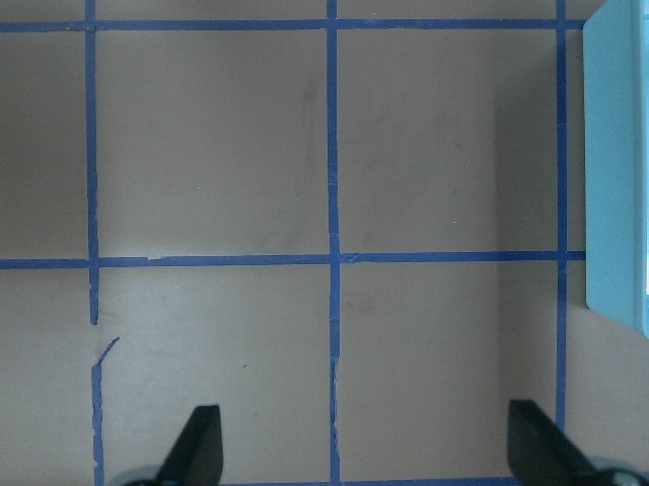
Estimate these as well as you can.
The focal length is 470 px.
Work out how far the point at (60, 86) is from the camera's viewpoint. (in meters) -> It's roughly 0.471 meters from the lens.
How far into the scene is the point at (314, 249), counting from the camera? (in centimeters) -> Around 48.6 centimeters.
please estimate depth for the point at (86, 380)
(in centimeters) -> 48.4 centimeters or so.
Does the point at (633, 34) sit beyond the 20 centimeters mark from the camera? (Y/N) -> Y
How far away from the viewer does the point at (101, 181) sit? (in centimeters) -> About 47.7 centimeters from the camera.
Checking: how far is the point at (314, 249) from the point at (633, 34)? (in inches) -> Approximately 13.5 inches.
